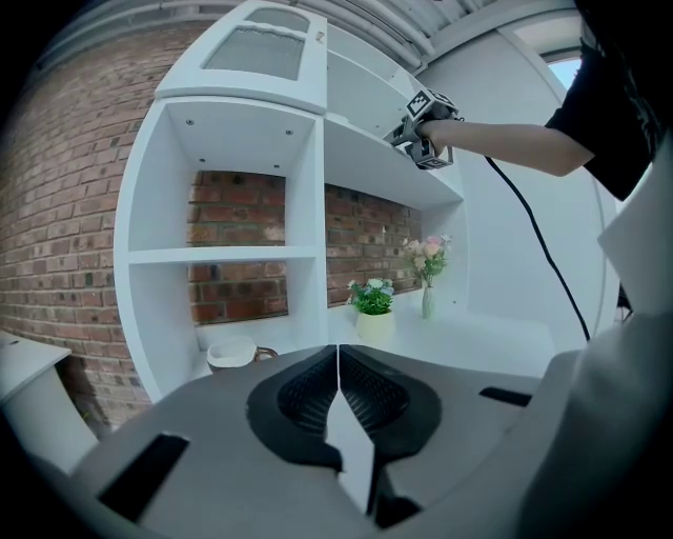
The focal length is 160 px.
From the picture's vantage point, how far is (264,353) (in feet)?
0.86

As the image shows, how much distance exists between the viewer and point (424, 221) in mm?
759

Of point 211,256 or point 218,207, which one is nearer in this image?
point 211,256

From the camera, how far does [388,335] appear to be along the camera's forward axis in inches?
17.69

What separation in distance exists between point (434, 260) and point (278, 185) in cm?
59.1

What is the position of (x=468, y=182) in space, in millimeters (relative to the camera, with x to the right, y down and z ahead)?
(594, -390, 538)

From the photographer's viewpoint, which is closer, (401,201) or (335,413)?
(335,413)

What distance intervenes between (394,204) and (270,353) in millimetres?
844

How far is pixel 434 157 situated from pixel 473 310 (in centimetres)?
66.8

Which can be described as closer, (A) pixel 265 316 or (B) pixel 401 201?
(A) pixel 265 316

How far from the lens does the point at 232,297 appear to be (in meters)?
0.43

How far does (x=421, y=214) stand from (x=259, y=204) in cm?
77.3

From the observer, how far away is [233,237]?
16.79 inches

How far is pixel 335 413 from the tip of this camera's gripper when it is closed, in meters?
0.19

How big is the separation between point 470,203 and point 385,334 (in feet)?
2.19

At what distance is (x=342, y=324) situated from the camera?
1.714ft

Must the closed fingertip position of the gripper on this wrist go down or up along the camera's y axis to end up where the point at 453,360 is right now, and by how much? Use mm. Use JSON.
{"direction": "down", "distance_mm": 163}

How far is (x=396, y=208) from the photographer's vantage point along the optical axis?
794 mm

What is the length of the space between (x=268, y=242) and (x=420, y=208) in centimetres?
75.0

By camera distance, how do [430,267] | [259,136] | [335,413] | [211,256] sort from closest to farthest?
[211,256] → [335,413] → [259,136] → [430,267]

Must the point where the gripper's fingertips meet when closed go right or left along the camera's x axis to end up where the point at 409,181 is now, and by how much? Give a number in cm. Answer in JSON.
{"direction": "right", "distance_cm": 24.1}

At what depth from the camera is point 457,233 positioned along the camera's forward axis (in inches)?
24.07

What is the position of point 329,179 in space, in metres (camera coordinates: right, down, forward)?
(-0.021, -0.293, 0.475)

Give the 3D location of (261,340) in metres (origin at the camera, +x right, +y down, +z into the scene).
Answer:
(-0.206, 0.196, 0.393)

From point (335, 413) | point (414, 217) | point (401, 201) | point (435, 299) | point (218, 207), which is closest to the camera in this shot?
point (335, 413)

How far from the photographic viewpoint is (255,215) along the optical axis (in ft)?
1.49

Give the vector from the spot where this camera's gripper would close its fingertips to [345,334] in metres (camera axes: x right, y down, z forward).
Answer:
(0.021, 0.149, 0.363)
